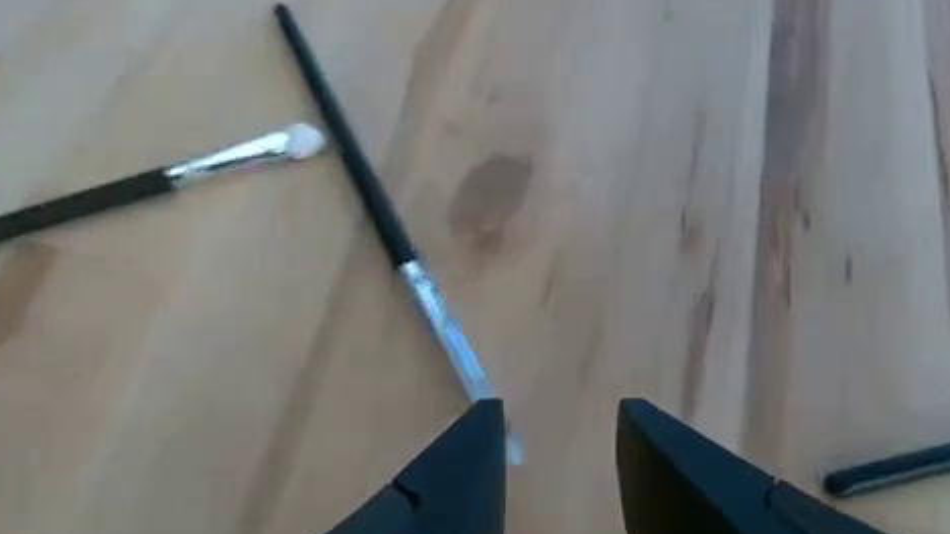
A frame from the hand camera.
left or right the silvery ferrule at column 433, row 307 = left
